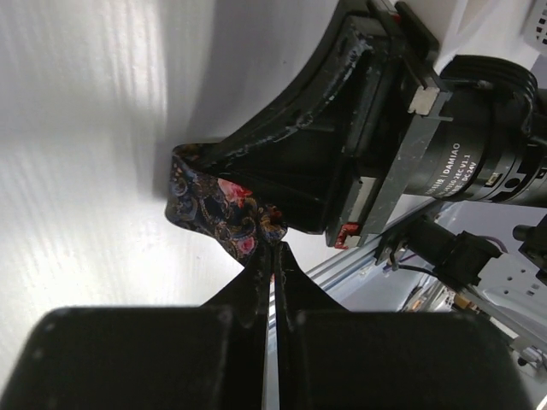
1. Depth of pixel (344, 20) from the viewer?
about 5 inches
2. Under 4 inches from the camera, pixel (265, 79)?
nope
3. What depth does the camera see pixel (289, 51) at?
about 8 inches
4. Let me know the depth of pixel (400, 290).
about 34 inches
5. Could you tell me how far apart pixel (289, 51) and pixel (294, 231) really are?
about 7 inches
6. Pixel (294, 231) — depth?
about 13 inches
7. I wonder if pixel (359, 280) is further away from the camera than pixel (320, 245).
yep
